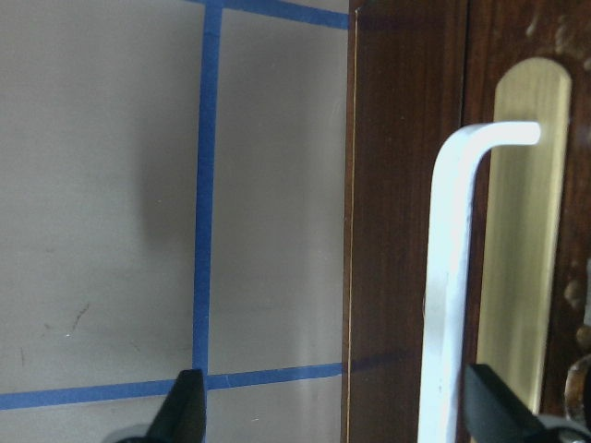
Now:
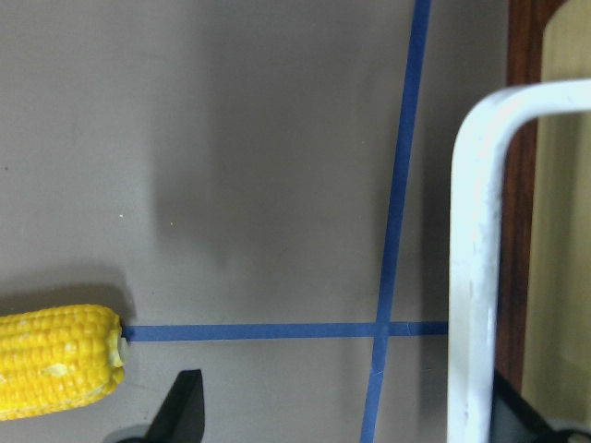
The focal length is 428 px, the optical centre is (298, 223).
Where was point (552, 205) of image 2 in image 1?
moved
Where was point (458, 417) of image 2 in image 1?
moved
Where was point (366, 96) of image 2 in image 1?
[157, 158]
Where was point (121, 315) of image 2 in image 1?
out of view
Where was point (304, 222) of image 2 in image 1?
[101, 283]
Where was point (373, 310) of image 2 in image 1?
[187, 365]
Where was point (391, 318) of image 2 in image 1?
[209, 372]
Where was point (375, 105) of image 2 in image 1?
[168, 166]
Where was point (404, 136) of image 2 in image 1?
[202, 194]
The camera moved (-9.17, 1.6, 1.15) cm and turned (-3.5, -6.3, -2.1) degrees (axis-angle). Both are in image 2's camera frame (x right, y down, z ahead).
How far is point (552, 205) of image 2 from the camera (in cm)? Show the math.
In image 1: it moved, so can't triangulate
Depth by eye ~ 18.4 cm
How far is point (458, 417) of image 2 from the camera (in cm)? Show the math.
In image 1: it moved, so can't triangulate
Depth by eye ~ 13.1 cm
